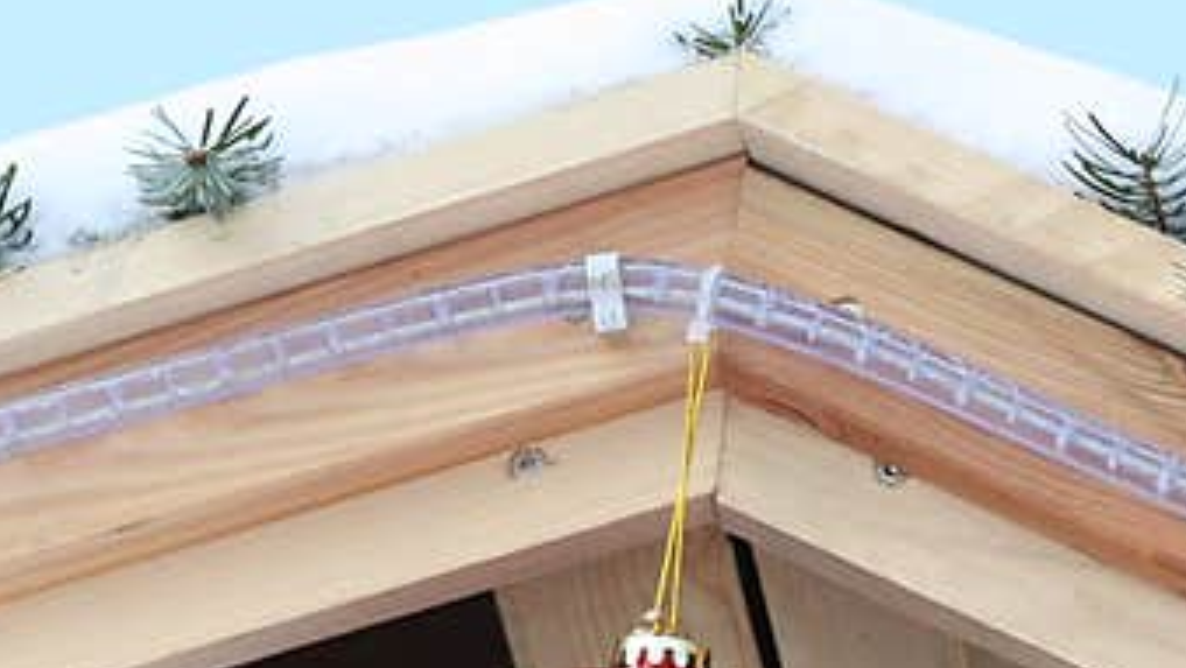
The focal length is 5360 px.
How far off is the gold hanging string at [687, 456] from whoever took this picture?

1.87 m

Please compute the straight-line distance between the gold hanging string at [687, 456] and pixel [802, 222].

0.11 m

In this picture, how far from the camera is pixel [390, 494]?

1.98 m

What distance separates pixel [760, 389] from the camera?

1.98 m

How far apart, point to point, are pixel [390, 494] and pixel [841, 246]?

0.19 m

